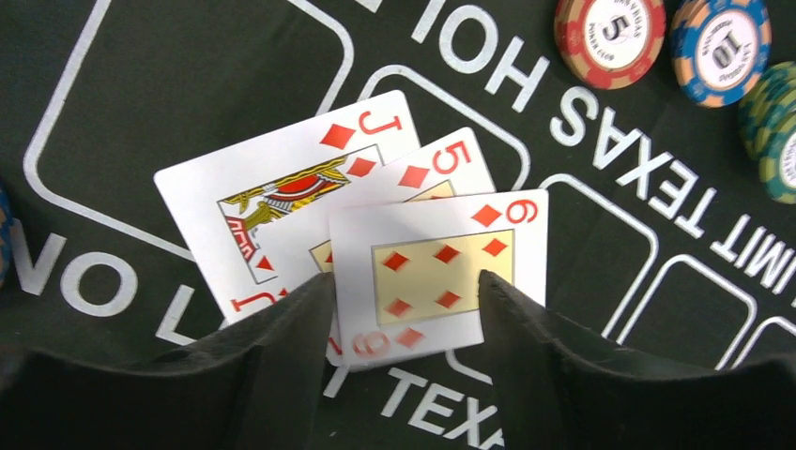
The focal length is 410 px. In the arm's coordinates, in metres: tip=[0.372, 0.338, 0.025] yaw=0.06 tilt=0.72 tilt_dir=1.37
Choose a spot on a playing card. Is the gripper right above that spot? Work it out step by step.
Playing card: pixel (413, 248)
Where the gripper would land: (394, 295)
Offset right in the image ≈ 0.006 m
Offset up in the image ≈ 0.019 m
Image right, in the arm's axes = (cos(yaw), sin(yaw)) = (cos(0.06), sin(0.06)) = (0.998, 0.060)
Image up, in the arm's axes = (-sin(yaw), cos(yaw)) = (-0.060, 0.998)
Move = offset right * image right + offset up * image up = 0.006 * (0.998, 0.060) + 0.019 * (-0.060, 0.998) = (0.005, 0.019) m
Goal = tip + move = (0.372, 0.338) + (0.005, 0.019) = (0.377, 0.357) m
Distance to move = sqrt(0.005^2 + 0.019^2) = 0.01965 m
Lined up (within 0.02 m)? 0.01965 < 0.02, so yes
